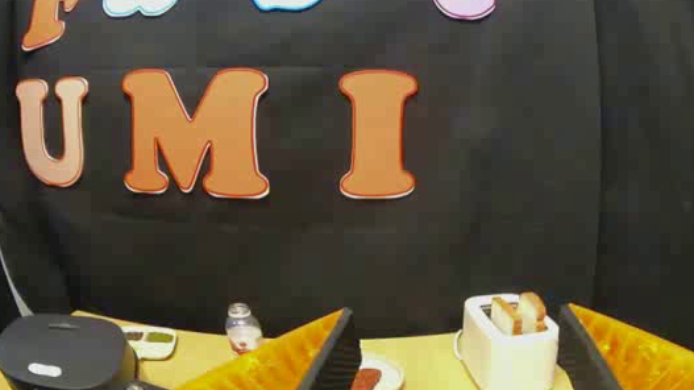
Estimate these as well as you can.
How far does the surface at (x=460, y=178) lie from the point of view of this shot? In mm, please. Use a full sentence.
The surface at (x=460, y=178) has a depth from the camera of 880 mm.
From this vantage point, how far off is the white toaster at (x=508, y=348)? In mm, please. Use a full sentence.
The white toaster at (x=508, y=348) has a depth from the camera of 546 mm.
What depth does the camera see the surface at (x=175, y=202) at? In mm, please. Use a full sentence.
The surface at (x=175, y=202) has a depth from the camera of 890 mm.
Check which of the small bottle at (x=242, y=328) and the surface at (x=321, y=235) is farther from the camera. Use a full sentence.
Of the pair the small bottle at (x=242, y=328) and the surface at (x=321, y=235), the one farther out is the surface at (x=321, y=235).
is the camera less than 500 mm away from the surface at (x=165, y=38)
No
Estimate depth: the surface at (x=584, y=215). In mm, please. Use a full sentence.
Seen from the camera, the surface at (x=584, y=215) lies at a depth of 892 mm.
